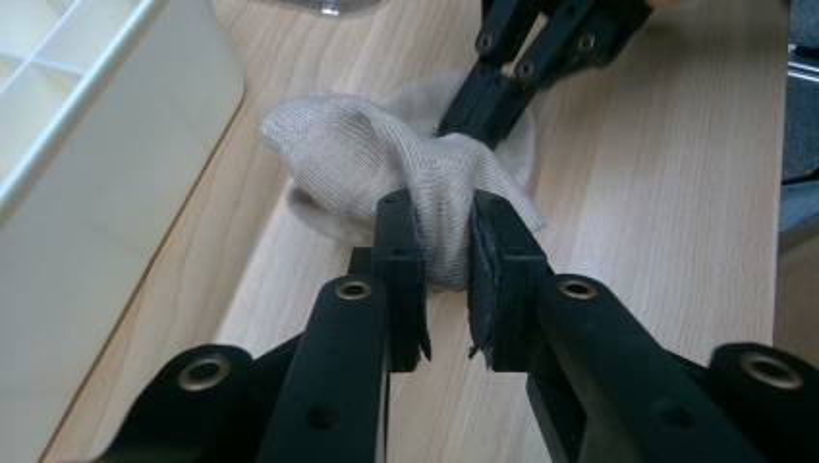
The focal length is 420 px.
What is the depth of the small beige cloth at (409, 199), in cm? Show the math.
Actual size ~ 5.9 cm
Edges: (344, 95), (465, 289)
Apparent size = sqrt((465 - 344)**2 + (289 - 95)**2) = 229 px
Distance = focal length * actual size / apparent size = 420 * 5.9 / 229 = 10.8 cm
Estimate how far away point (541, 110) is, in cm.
20.9
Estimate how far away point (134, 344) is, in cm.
17.4
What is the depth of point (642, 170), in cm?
19.5
